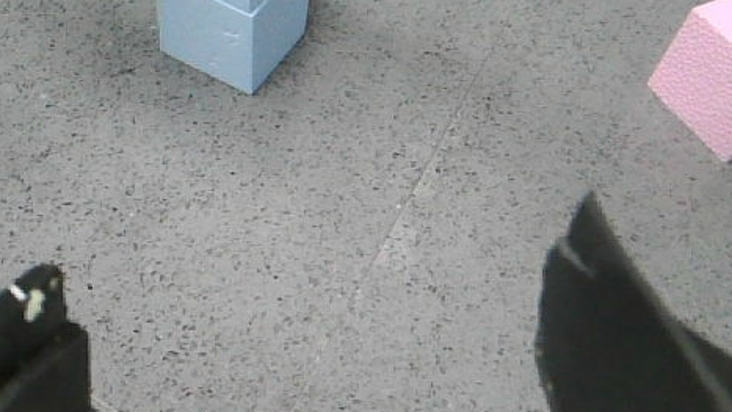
How close are the fingertips to the resting block at pixel column 726, row 75, distance-wise, in inches? Format: JSON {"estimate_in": 13.8}
